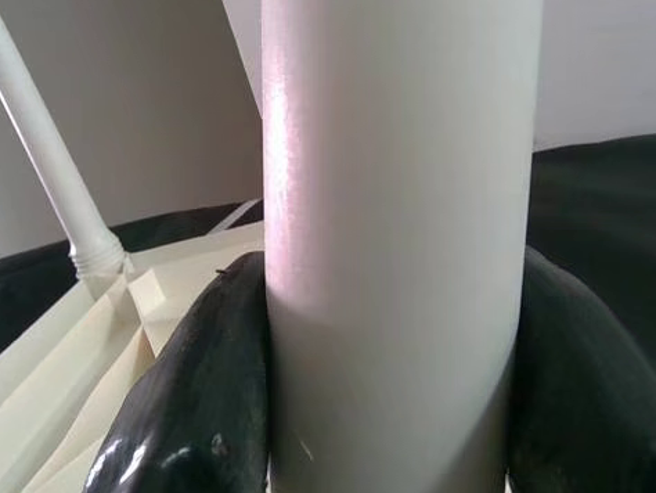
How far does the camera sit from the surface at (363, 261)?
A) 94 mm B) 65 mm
B
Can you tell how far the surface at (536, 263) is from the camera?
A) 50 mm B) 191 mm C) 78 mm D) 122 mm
C
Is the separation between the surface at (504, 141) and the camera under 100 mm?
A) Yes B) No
A
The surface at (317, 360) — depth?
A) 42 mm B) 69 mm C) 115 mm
B
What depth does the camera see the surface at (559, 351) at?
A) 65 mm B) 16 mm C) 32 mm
A
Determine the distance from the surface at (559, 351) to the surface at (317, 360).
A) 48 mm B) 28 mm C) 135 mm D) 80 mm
B
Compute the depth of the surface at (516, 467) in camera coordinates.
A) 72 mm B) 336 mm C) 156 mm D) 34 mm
A
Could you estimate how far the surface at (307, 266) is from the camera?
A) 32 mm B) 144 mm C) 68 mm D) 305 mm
C
